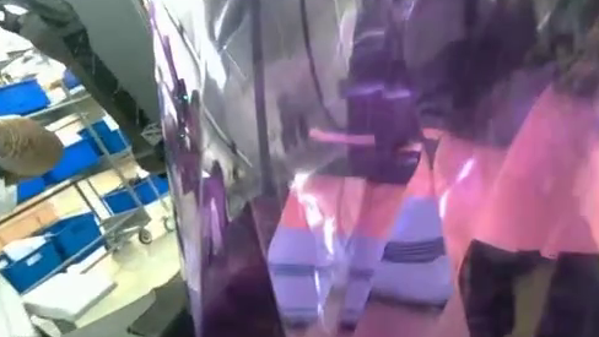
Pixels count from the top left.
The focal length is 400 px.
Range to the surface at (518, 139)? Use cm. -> 5.9 centimeters
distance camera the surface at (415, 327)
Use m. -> 0.061 meters
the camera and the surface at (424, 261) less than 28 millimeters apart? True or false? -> false
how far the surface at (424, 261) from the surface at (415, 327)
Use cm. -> 1.1 centimeters
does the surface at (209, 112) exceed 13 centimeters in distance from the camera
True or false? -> false
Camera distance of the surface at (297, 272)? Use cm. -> 6.4 centimeters
